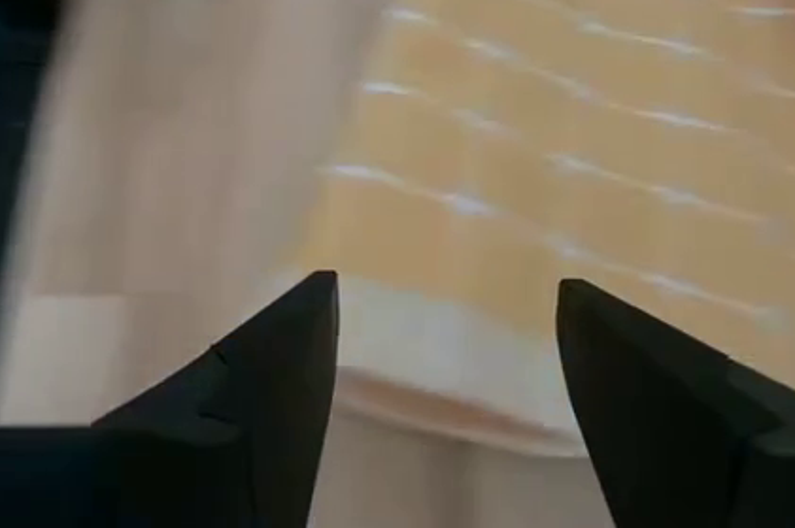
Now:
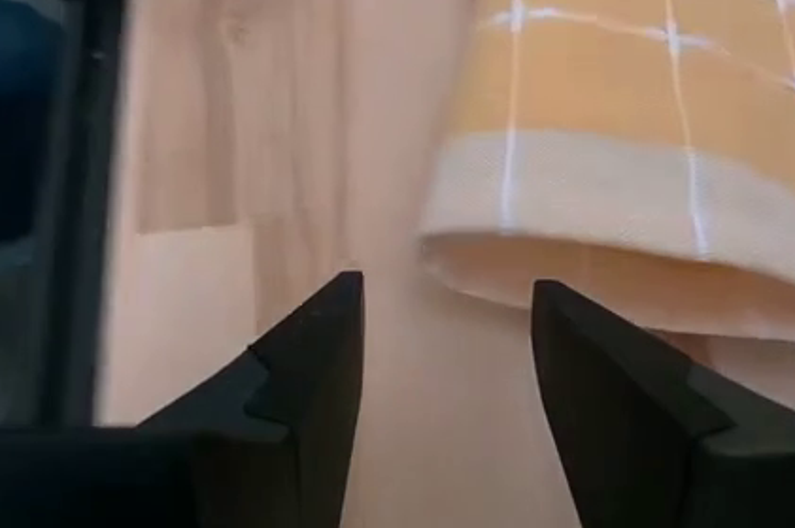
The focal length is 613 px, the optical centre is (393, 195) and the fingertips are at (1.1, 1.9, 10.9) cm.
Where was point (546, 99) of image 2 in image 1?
[348, 248]
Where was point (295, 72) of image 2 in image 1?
[185, 171]
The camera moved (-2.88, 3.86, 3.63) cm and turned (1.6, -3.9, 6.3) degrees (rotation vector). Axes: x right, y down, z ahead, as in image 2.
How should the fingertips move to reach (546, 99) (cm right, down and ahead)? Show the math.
Match in image 1: (348, 248)
Lens distortion: small
Corrected for the turn = (348, 248) rotated by (-1.6, 3.9, -6.3) degrees = (397, 267)
Parallax in y = 267 - 99 = 168 px
Pixels from centre = 267 - 195 = 72 px
Depth = (focal length * move down - pixels from centre * move ahead) / parallax = (613 * 3.86 - 72 * 3.63) / 168 = (2366.18 - 261.36) / 168 = 2104.82 / 168 = 12.5 cm
Right of the camera = (x - centre x) * depth / focal length = (546 - 393) * 12.5 / 613 = 3.1 cm
Down from the camera = (y - centre y) * depth / focal length = (99 - 195) * 12.5 / 613 = -2.0 cm
Offset = (right, down, depth) - fingertips = (3.1, -2.0, 12.5) - (1.1, 1.9, 10.9) = (2.0, -3.9, 1.6) cm
Would the fingertips close on that exact spot? no
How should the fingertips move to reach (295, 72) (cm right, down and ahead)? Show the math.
Match in image 1: (185, 171)
Lens distortion: small
Corrected for the turn = (185, 171) rotated by (-1.6, 3.9, -6.3) degrees = (230, 209)
Parallax in y = 209 - 72 = 137 px
Pixels from centre = 209 - 195 = 14 px
Depth = (focal length * move down - pixels from centre * move ahead) / parallax = (613 * 3.86 - 14 * 3.63) / 137 = (2366.18 - 50.82) / 137 = 2315.36 / 137 = 16.9 cm
Right of the camera = (x - centre x) * depth / focal length = (295 - 393) * 16.9 / 613 = -2.7 cm
Down from the camera = (y - centre y) * depth / focal length = (72 - 195) * 16.9 / 613 = -3.4 cm
Offset = (right, down, depth) - fingertips = (-2.7, -3.4, 16.9) - (1.1, 1.9, 10.9) = (-3.8, -5.3, 6.0) cm
Would the fingertips close on that exact spot? no
